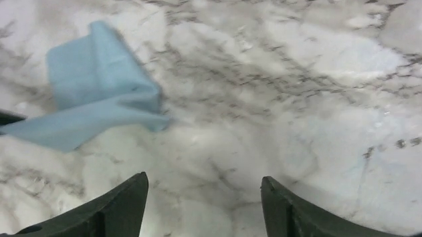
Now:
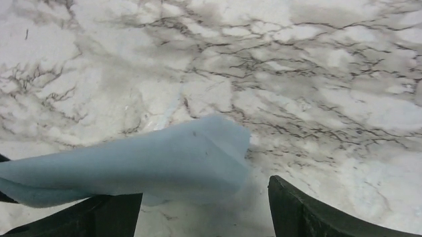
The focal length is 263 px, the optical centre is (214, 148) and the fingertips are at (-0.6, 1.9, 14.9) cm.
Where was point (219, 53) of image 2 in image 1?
out of view
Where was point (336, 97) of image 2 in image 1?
[282, 33]
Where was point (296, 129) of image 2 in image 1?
[232, 75]
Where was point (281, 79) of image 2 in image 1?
[221, 7]
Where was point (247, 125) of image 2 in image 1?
[182, 68]
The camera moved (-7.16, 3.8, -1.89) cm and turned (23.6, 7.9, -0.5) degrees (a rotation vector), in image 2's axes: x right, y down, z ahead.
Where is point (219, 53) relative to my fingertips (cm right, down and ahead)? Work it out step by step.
Match in image 1: out of view, so can't triangulate
Depth ≈ 21.9 cm
Right of the camera = (x - centre x) · depth / focal length = (219 - 214) · 21.9 / 263 = 0.4 cm
Down from the camera = (y - centre y) · depth / focal length = (53 - 148) · 21.9 / 263 = -7.9 cm
Offset = (right, down, depth) - fingertips = (0.4, -7.9, 21.9) - (-0.6, 1.9, 14.9) = (1.0, -9.8, 7.0) cm
Is that point where the fingertips would close? no
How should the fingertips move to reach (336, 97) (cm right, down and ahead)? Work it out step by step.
Match in image 1: (282, 33)
Lens distortion: small
Corrected for the turn = (282, 33) rotated by (-23.6, -7.9, 0.5) degrees = (240, 150)
Disparity in x = 240 - 336 = -96 px
Pixels from centre = 240 - 214 = 26 px
Depth = (focal length · move right - pixels from centre · move ahead) / disparity = (263 · (-7.16) - 26 · (-1.89)) / (-96) = (-1883.08 - (-49.14)) / (-96) = -1833.94 / (-96) = 19.1 cm
Right of the camera = (x - centre x) · depth / focal length = (336 - 214) · 19.1 / 263 = 8.9 cm
Down from the camera = (y - centre y) · depth / focal length = (97 - 148) · 19.1 / 263 = -3.7 cm
Offset = (right, down, depth) - fingertips = (8.9, -3.7, 19.1) - (-0.6, 1.9, 14.9) = (9.5, -5.6, 4.2) cm
Is that point where the fingertips would close? no
